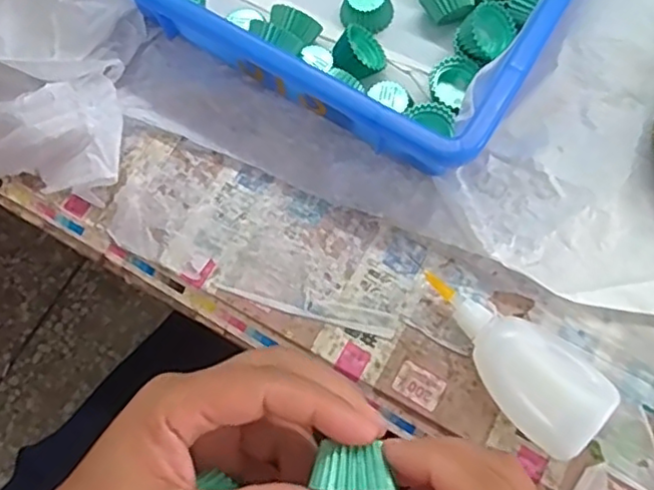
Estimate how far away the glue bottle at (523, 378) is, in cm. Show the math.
Edges: (424, 275), (598, 434)
Actual size ≈ 11.5 cm
Size in the image = √((598 - 424)² + (434 - 275)²) = 236 px
Focal length ≈ 630 px
Depth = focal length · actual size / size in the image = 630 · 11.5 / 236 = 30.7 cm
